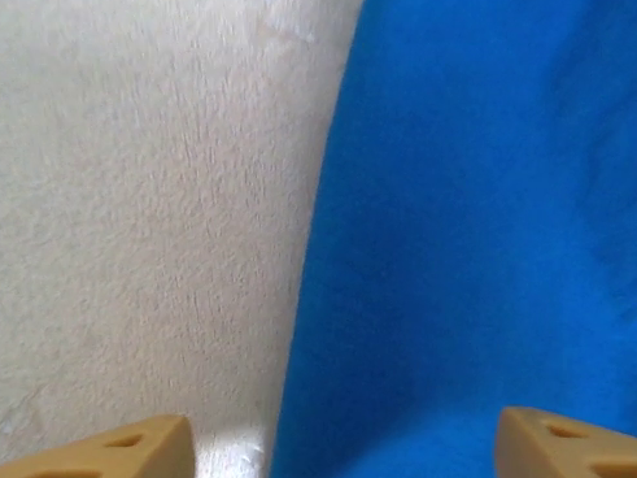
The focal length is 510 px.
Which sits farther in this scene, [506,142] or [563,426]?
[506,142]

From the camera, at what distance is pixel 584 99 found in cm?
11.2

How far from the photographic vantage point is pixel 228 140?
103mm

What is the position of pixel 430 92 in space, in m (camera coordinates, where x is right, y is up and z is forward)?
(0.024, 0.031, 0.106)

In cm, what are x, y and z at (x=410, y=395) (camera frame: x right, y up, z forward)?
(2.0, -3.5, 11.1)

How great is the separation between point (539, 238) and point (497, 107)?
0.031 meters

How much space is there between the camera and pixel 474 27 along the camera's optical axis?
10.6cm

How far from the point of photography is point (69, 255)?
0.326ft

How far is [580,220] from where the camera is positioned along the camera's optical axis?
0.115 metres

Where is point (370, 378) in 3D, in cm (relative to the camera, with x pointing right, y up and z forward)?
(1.1, -3.0, 10.9)

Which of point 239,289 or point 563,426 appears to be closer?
point 563,426

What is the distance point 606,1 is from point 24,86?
0.122 metres

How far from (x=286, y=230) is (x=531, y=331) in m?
0.061

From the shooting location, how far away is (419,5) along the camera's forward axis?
0.103m

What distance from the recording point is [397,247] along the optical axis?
10.8 centimetres

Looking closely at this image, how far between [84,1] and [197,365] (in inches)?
2.91

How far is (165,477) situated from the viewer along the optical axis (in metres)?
0.081

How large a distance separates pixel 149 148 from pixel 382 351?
0.063m

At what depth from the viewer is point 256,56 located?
103mm

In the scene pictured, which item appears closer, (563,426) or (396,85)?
(563,426)
